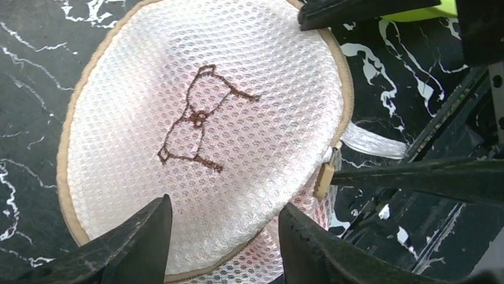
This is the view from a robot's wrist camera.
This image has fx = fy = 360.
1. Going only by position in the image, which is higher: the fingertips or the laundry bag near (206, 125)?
the laundry bag near (206, 125)
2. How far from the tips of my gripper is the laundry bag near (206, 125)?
4.4 centimetres
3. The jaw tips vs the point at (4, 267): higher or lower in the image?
higher
